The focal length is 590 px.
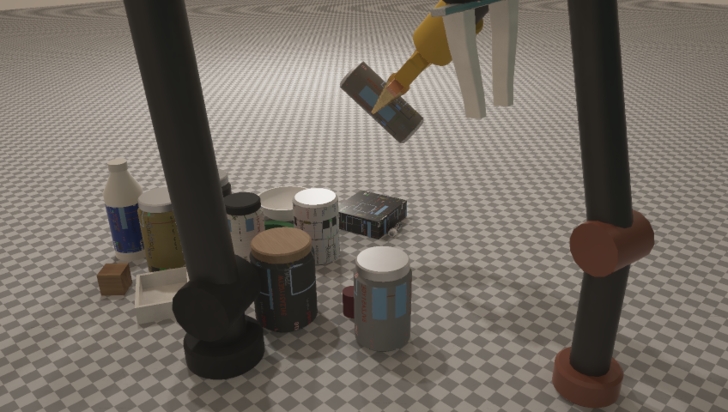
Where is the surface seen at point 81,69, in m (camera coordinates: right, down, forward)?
(-1.160, -0.563, 2.446)

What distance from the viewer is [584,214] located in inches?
44.97

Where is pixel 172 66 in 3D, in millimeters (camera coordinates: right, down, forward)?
(-192, -140, 597)

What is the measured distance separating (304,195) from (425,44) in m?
0.326

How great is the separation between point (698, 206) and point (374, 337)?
0.780 metres

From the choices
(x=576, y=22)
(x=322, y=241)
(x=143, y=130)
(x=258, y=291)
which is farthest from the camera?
(x=143, y=130)

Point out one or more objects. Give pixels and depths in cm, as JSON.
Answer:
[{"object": "box", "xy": [371, 214], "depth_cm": 107.1}, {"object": "can", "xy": [318, 221], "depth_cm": 94.0}, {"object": "cube", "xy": [114, 279], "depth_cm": 89.1}, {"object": "jar", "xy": [382, 298], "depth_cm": 73.2}]

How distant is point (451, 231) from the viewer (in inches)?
42.64

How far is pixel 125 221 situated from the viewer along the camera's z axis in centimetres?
96.8

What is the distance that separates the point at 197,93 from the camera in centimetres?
62.4

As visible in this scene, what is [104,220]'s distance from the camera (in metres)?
1.142

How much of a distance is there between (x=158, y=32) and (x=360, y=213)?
1.841ft

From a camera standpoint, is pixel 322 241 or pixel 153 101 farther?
pixel 322 241

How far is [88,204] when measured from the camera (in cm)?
120.9

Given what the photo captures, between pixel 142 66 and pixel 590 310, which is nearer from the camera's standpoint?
pixel 142 66

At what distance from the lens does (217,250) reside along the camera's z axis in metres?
0.682

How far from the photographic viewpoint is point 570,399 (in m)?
0.682

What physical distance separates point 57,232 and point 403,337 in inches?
27.94
